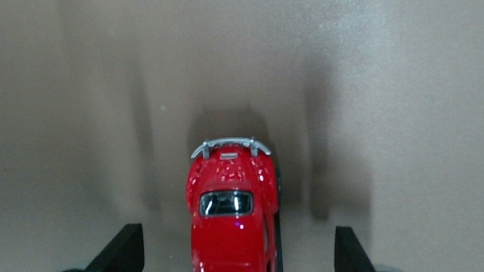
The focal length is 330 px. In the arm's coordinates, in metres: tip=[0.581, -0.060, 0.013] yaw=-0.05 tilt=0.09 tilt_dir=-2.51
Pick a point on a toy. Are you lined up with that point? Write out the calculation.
Toy: at (235, 237)
Spot straight below the gripper: (242, 234)
Offset right in the picture ≈ 0.000 m
Offset up in the picture ≈ 0.013 m
Picture right, in the arm's axes = (cos(yaw), sin(yaw)) = (cos(-0.05), sin(-0.05)) = (0.999, -0.050)
Picture up, in the arm's axes = (-sin(yaw), cos(yaw)) = (0.050, 0.999)
Move = offset right × picture right + offset up × picture up = 0.000 × (0.999, -0.050) + 0.013 × (0.050, 0.999) = (0.001, 0.013) m
Target = tip + move = (0.581, -0.060) + (0.001, 0.013) = (0.582, -0.047) m
Distance to move = √(0.001² + 0.013²) = 0.013 m
Lined up (within 0.02 m)? 0.013 < 0.02, so yes
